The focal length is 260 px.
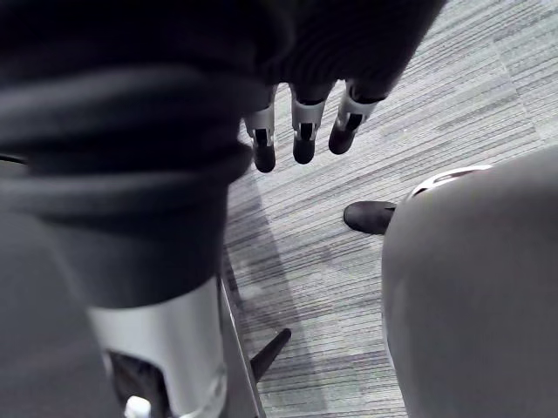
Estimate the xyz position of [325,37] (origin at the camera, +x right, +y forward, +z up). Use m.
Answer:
(0.014, 0.066, 0.045)

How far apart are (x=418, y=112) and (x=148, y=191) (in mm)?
618

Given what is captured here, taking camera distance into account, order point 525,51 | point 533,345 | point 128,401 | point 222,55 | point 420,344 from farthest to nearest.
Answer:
point 525,51 → point 420,344 → point 533,345 → point 128,401 → point 222,55

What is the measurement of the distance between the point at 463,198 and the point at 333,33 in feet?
0.521

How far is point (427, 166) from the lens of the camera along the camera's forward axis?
20.55 inches

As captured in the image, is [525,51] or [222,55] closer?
[222,55]

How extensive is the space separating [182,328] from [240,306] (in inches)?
26.07

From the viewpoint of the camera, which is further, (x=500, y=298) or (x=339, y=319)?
(x=339, y=319)

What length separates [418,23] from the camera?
66mm

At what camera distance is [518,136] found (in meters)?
0.464

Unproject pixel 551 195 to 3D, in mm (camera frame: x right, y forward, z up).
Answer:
(146, 134, 12)

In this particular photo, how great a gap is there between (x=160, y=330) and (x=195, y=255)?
0.070ft

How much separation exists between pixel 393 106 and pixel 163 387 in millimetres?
630

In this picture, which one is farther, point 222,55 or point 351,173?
point 351,173

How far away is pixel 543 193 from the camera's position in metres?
0.138

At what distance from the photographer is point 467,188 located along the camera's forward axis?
17.6cm

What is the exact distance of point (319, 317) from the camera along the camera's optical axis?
60.7 cm

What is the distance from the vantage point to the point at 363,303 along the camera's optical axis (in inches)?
22.40

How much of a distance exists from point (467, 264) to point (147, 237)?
179mm

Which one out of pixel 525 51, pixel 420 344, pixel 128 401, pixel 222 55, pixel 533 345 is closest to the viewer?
pixel 222 55

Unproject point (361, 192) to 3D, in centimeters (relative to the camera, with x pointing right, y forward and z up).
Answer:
(19.8, 57.7, 5.8)

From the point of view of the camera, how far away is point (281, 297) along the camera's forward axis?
2.124 ft

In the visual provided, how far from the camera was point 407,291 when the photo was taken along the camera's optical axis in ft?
0.616
